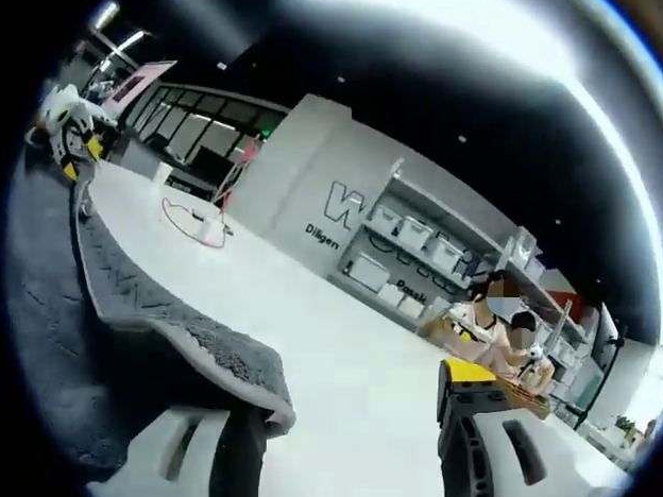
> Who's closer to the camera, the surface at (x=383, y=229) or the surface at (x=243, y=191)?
The surface at (x=383, y=229).
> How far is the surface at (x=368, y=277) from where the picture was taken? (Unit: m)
2.23 m.
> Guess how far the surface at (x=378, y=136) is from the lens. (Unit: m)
2.44 m.
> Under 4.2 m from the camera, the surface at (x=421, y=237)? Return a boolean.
True
